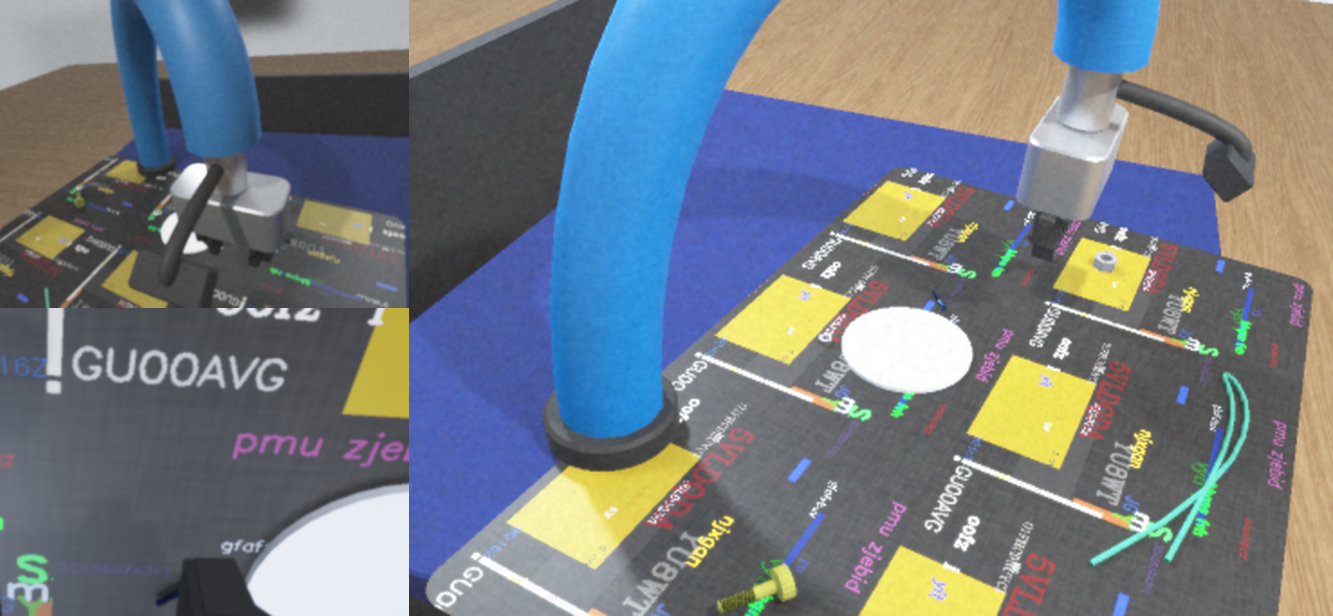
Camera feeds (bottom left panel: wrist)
What's the depth of the coaster @ (396, 571) in this frame?
1: 24.2 cm 2: 11.4 cm
Answer:
1
Give the 3D distance separating the surface at (100, 353) and the coaster @ (396, 571).
1: 14.0 cm 2: 23.7 cm
Answer:
1
What distance separates the surface at (51, 520) from the camera?
1: 20.9 cm 2: 61.3 cm 3: 35.8 cm
Answer:
1
How far is the surface at (97, 576) from me, looking through this camera?
1: 12.5 cm 2: 6.8 cm 3: 23.0 cm 4: 3.7 cm
Answer:
3
